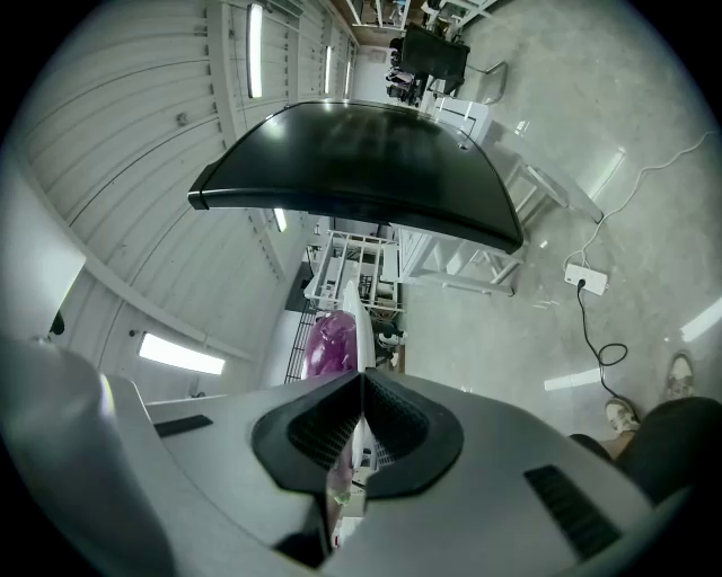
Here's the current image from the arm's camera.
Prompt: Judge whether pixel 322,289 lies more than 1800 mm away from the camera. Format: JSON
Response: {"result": true}

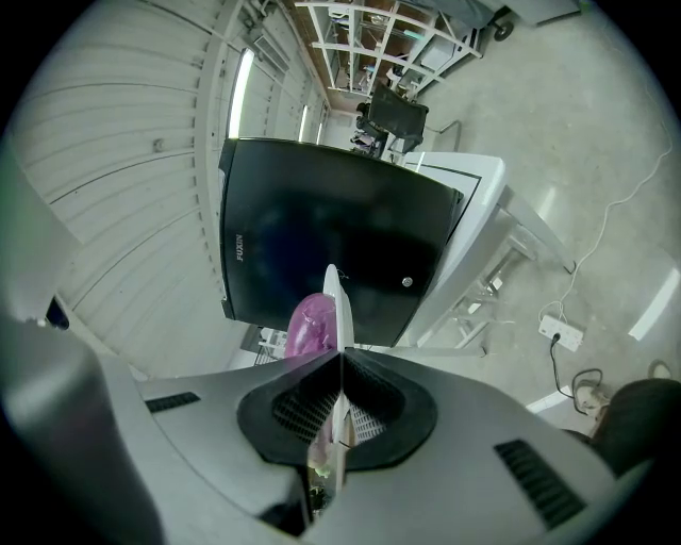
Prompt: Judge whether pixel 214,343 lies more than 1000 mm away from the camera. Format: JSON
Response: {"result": true}

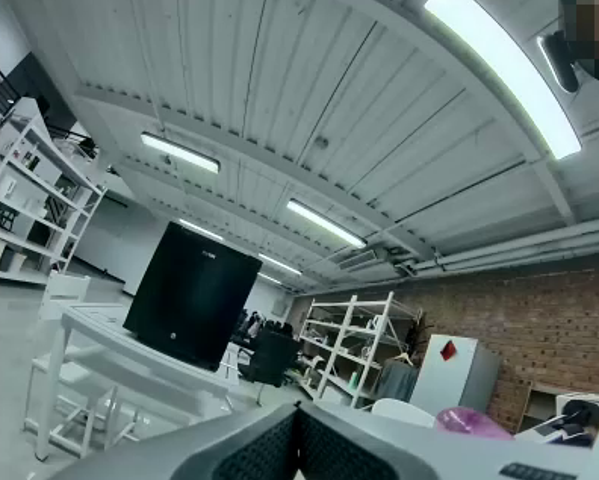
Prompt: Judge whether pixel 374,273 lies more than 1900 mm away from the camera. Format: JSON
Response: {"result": true}

